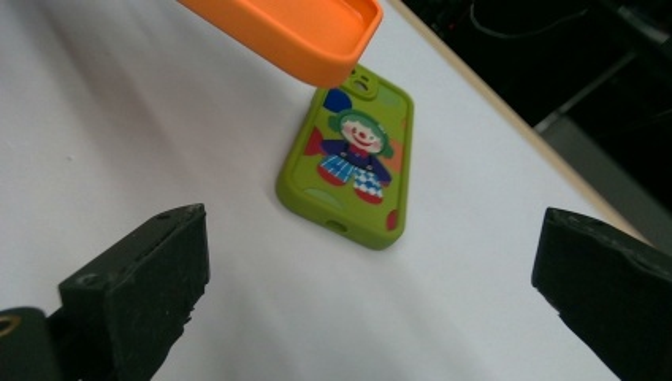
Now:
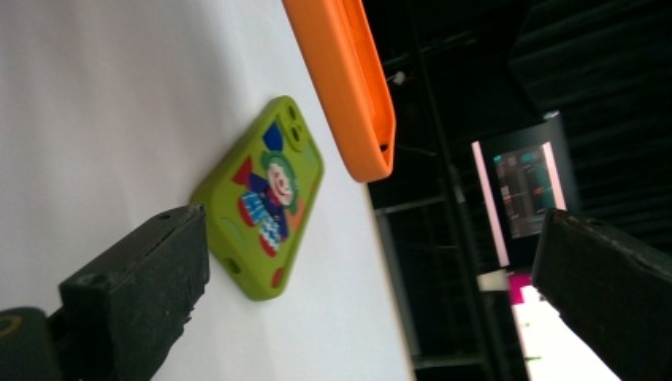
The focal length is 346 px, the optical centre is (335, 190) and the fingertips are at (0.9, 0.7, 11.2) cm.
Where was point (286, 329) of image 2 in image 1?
[433, 264]
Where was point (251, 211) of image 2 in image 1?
[336, 173]
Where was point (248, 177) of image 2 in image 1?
[320, 145]
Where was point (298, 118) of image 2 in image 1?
[359, 70]
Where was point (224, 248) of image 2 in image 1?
[319, 214]
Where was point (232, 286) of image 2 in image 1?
[346, 243]
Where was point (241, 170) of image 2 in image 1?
[311, 142]
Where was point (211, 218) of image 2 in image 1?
[291, 193]
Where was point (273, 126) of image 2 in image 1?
[331, 90]
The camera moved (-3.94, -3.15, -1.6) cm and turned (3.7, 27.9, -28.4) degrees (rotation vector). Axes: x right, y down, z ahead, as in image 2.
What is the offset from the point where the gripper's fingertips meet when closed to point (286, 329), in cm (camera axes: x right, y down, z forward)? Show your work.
Same point in image 1: (433, 264)
Lens distortion: small
Corrected for the turn = (433, 264) rotated by (-3.7, -27.9, 28.4) degrees = (213, 285)
Shift in x = 213 - 286 = -73 px
Pixels from centre = 213 - 335 = -122 px
Depth = (focal length * move right - pixels from centre * move ahead) / shift = (346 * (-3.94) - (-122) * (-1.6)) / (-73) = (-1363.24 - 195.2) / (-73) = -1558.44 / (-73) = 21.3 cm
Right of the camera = (x - centre x) * depth / focal length = (286 - 335) * 21.3 / 346 = -3.0 cm
Down from the camera = (y - centre y) * depth / focal length = (329 - 190) * 21.3 / 346 = 8.6 cm
Offset = (right, down, depth) - fingertips = (-3.0, 8.6, 21.3) - (0.9, 0.7, 11.2) = (-3.9, 7.9, 10.1) cm
Would the fingertips close on that exact spot? no
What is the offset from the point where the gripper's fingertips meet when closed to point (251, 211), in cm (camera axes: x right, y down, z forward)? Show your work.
Same point in image 1: (336, 173)
Lens distortion: small
Corrected for the turn = (336, 173) rotated by (-3.7, -27.9, 28.4) degrees = (165, 152)
Shift in x = 165 - 251 = -86 px
Pixels from centre = 165 - 335 = -170 px
Depth = (focal length * move right - pixels from centre * move ahead) / shift = (346 * (-3.94) - (-170) * (-1.6)) / (-86) = (-1363.24 - 272) / (-86) = -1635.24 / (-86) = 19.0 cm
Right of the camera = (x - centre x) * depth / focal length = (251 - 335) * 19.0 / 346 = -4.6 cm
Down from the camera = (y - centre y) * depth / focal length = (211 - 190) * 19.0 / 346 = 1.2 cm
Offset = (right, down, depth) - fingertips = (-4.6, 1.2, 19.0) - (0.9, 0.7, 11.2) = (-5.5, 0.5, 7.8) cm
Would the fingertips close on that exact spot? no
